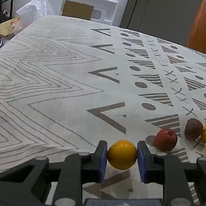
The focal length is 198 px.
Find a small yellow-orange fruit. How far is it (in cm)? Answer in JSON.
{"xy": [122, 154], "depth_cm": 13.2}
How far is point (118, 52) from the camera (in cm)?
34.2
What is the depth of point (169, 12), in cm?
153.9
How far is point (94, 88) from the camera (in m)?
0.24
